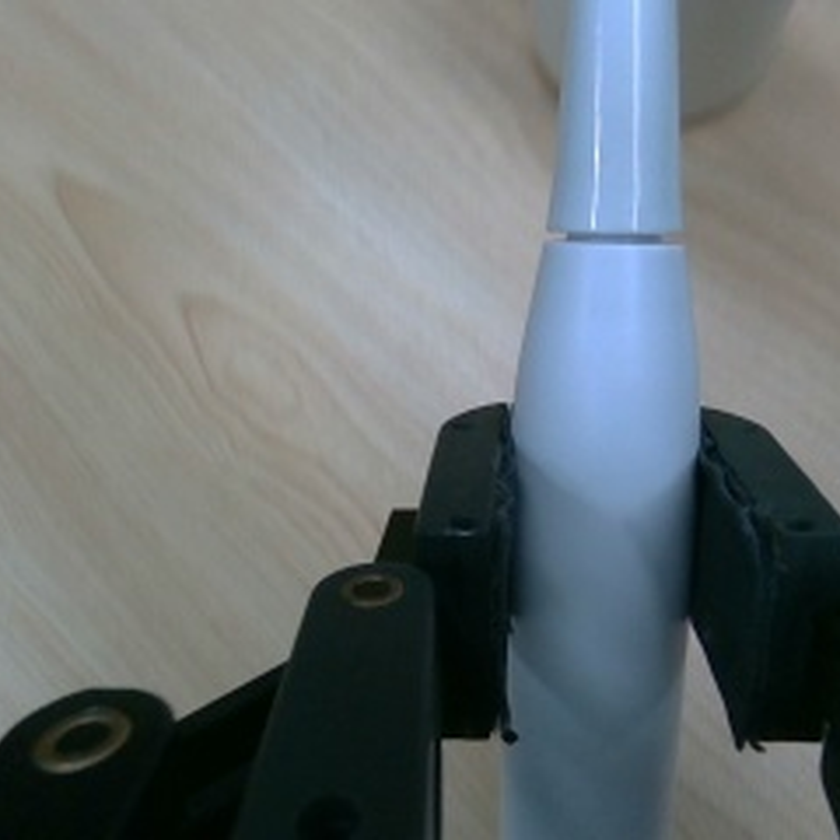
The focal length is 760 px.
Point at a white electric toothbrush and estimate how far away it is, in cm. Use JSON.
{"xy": [607, 376], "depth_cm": 8.7}
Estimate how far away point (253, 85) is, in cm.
21.8
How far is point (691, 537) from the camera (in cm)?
9.5
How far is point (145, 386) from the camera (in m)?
0.196
